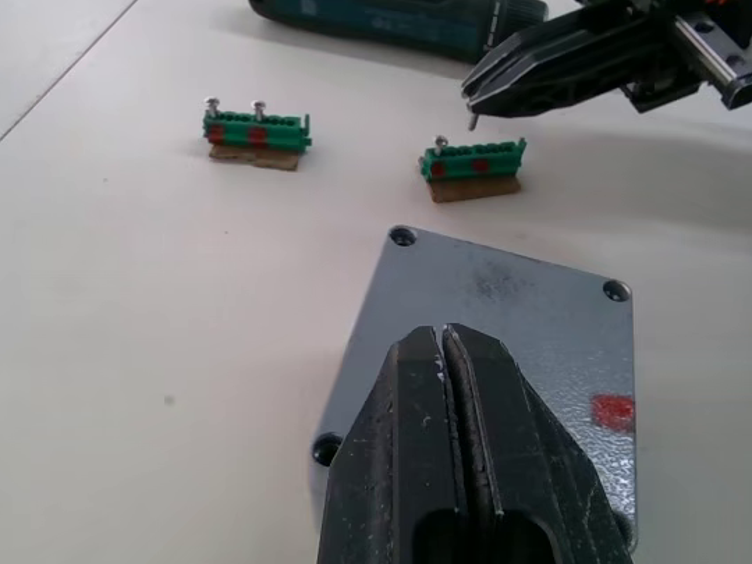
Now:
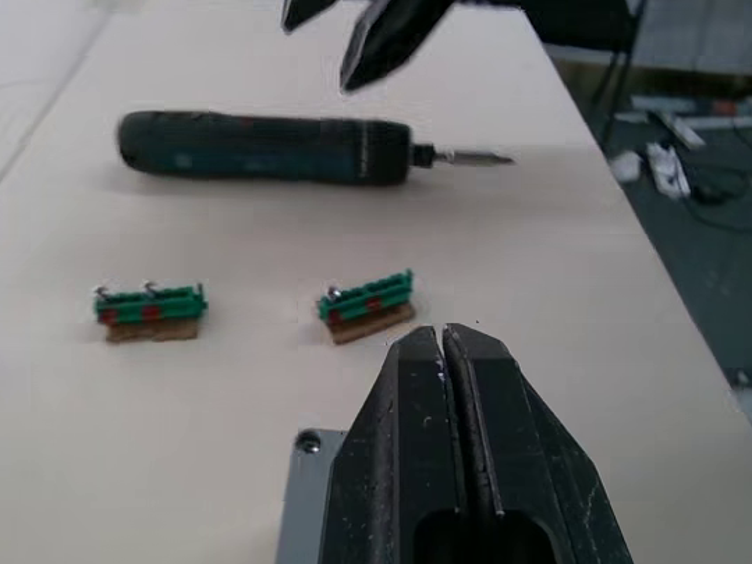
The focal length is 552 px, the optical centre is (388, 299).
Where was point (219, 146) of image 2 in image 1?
out of view
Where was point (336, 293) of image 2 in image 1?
[443, 144]
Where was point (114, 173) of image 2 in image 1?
[240, 16]
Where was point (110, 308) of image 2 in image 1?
[218, 124]
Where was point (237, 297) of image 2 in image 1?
[342, 142]
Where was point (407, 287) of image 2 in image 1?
[517, 157]
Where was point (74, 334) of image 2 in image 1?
[180, 148]
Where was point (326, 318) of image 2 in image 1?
[428, 172]
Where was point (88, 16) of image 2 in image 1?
out of view
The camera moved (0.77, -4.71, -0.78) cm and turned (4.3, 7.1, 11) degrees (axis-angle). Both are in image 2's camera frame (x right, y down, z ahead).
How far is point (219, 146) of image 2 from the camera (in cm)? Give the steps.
In image 1: out of view, so can't triangulate
Depth by eye ≈ 32.7 cm
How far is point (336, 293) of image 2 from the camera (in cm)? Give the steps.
In image 1: (443, 144)
Lens distortion: small
Without the rotation = (443, 144) rotated by (-4.3, -7.1, -11) degrees = (348, 187)
Shift in y = 187 − 293 = -106 px
Pixels from centre = 187 − 299 = -112 px
Depth = (focal length × move down − pixels from centre × move ahead) ÷ shift = (552 × (-4.71) − (-112) × (-0.78)) ÷ (-106) = (-2599.92 − 87.36) ÷ (-106) = -2687.28 ÷ (-106) = 25.4 cm
